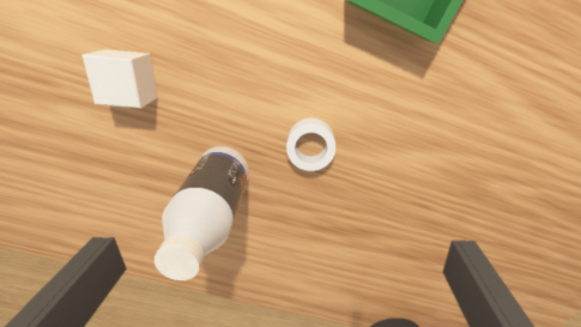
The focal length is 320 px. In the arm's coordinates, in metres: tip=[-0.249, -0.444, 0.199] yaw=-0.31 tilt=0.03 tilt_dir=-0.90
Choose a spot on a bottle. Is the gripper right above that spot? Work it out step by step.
Bottle: pixel (201, 212)
Where the gripper would land: (298, 90)
Error right in the picture ≈ -0.071 m
Error up in the picture ≈ -0.063 m
Picture right, in the arm's axes = (cos(yaw), sin(yaw)) = (cos(-0.31), sin(-0.31)) = (0.952, -0.305)
Picture up, in the arm's axes = (-sin(yaw), cos(yaw)) = (0.305, 0.952)
Move = error right × picture right + error up × picture up = -0.071 × (0.952, -0.305) + (-0.063) × (0.305, 0.952) = (-0.087, -0.038) m
Target = tip + move = (-0.249, -0.444) + (-0.087, -0.038) = (-0.336, -0.482) m
Length of the move = √((-0.087)² + (-0.038)²) = 0.095 m
Lined up (within 0.02 m)? 0.095 ≥ 0.02, so no
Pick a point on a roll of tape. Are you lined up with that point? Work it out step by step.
Roll of tape: pixel (310, 159)
Where the gripper would land: (298, 90)
Error right in the picture ≈ 0.011 m
Error up in the picture ≈ -0.067 m
Picture right, in the arm's axes = (cos(yaw), sin(yaw)) = (cos(-0.31), sin(-0.31)) = (0.952, -0.305)
Picture up, in the arm's axes = (-sin(yaw), cos(yaw)) = (0.305, 0.952)
Move = error right × picture right + error up × picture up = 0.011 × (0.952, -0.305) + (-0.067) × (0.305, 0.952) = (-0.010, -0.067) m
Target = tip + move = (-0.249, -0.444) + (-0.010, -0.067) = (-0.259, -0.511) m
Length of the move = √((-0.010)² + (-0.067)²) = 0.068 m
Lined up (within 0.02 m)? 0.068 ≥ 0.02, so no
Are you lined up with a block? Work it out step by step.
Block: pixel (120, 78)
Where the gripper would land: (298, 90)
Error right in the picture ≈ -0.143 m
Error up in the picture ≈ 0.018 m
Picture right, in the arm's axes = (cos(yaw), sin(yaw)) = (cos(-0.31), sin(-0.31)) = (0.952, -0.305)
Picture up, in the arm's axes = (-sin(yaw), cos(yaw)) = (0.305, 0.952)
Move = error right × picture right + error up × picture up = -0.143 × (0.952, -0.305) + 0.018 × (0.305, 0.952) = (-0.131, 0.061) m
Target = tip + move = (-0.249, -0.444) + (-0.131, 0.061) = (-0.380, -0.383) m
Length of the move = √((-0.131)² + 0.061²) = 0.145 m
Lined up (within 0.02 m)? 0.145 ≥ 0.02, so no
